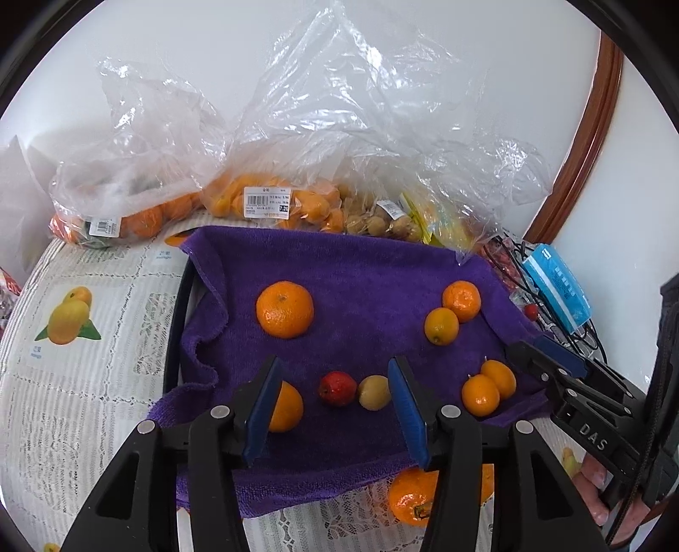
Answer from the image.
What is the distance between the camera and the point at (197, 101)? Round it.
13 cm.

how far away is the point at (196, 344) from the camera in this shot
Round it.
14 cm.

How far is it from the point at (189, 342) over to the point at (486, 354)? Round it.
27 cm.

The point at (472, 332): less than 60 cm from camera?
Yes.

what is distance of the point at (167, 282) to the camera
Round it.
20 cm.

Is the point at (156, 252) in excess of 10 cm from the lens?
Yes.

